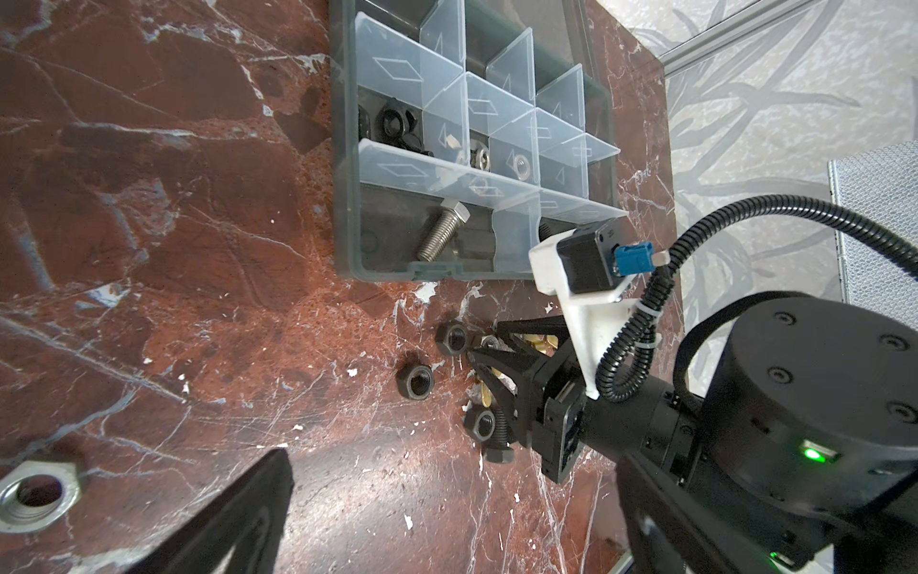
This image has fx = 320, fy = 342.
**Question:** If someone named the wrong side of the hex nut at pixel x=416, y=377 for the black screw at pixel x=779, y=373 from the camera's view, which side would a correction say: right or left?
**Answer:** right

**Question:** Sweeping your gaze from the left side of the picture, which of the black screw at pixel x=779, y=373 or the silver screw at pixel x=454, y=216 would you notice later?
**Answer:** the black screw

**Question:** If a depth cutoff kept only the closer of the black screw at pixel x=779, y=373 and the silver screw at pixel x=454, y=216, would the black screw at pixel x=779, y=373 be cut out?
**Answer:** no

